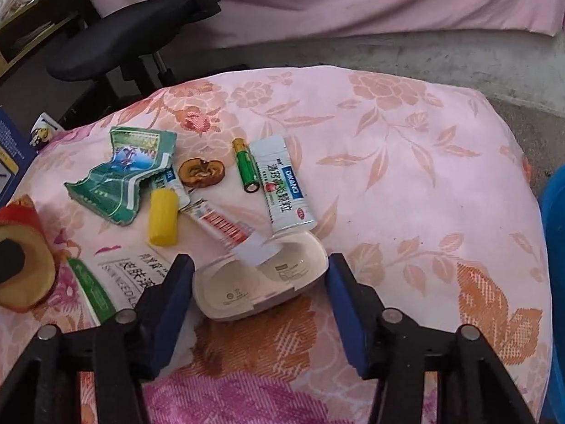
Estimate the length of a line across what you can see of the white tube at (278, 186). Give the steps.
Actual span ≈ 2.2 cm
Edge pixels: (263, 191), (298, 180)
Apparent span = √((298 − 263)² + (191 − 180)²) = 37 px
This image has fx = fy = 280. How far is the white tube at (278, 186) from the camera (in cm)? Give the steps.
Depth = focal length × actual span ÷ apparent span = 280 × 2.2 ÷ 37 = 16.6 cm
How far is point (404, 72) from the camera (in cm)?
89.8
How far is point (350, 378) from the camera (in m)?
0.085
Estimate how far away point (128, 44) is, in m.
0.458
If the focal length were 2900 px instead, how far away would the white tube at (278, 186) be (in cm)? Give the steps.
Depth = focal length × actual span ÷ apparent span = 2900 × 2.2 ÷ 37 = 172.4 cm
